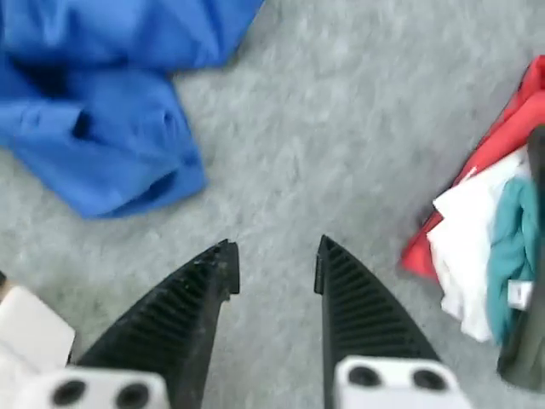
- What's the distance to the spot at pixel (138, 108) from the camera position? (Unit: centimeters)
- 20.5 centimeters
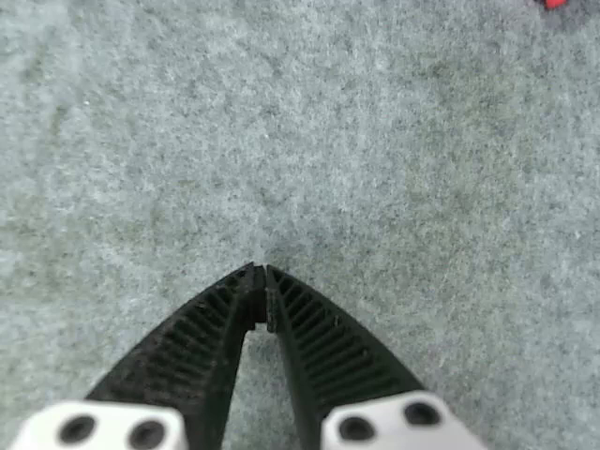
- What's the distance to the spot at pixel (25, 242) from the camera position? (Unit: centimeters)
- 12.9 centimeters
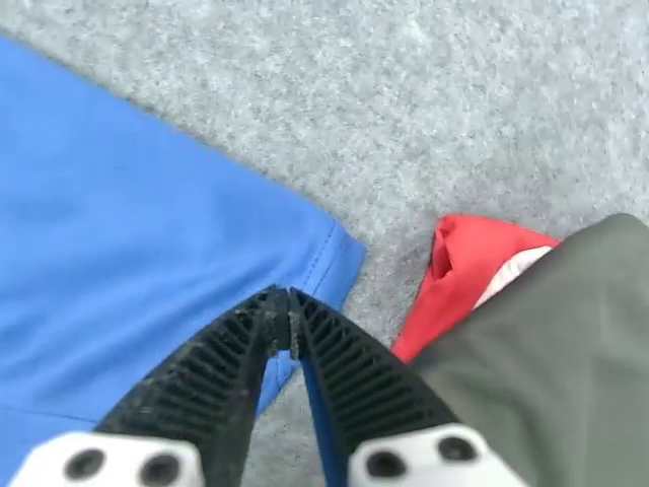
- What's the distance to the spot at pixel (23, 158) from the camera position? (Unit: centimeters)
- 19.0 centimeters
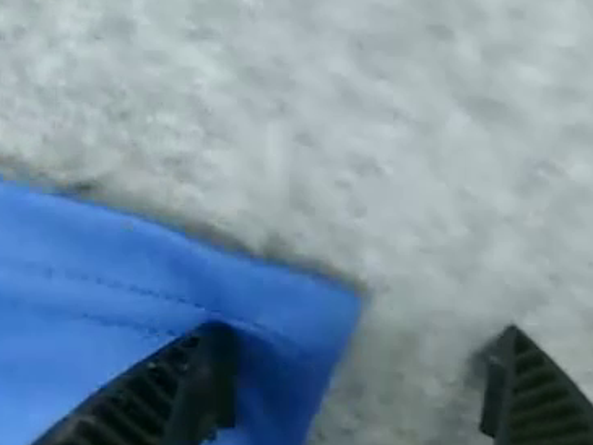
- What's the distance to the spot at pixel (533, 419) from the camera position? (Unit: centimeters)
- 9.7 centimeters
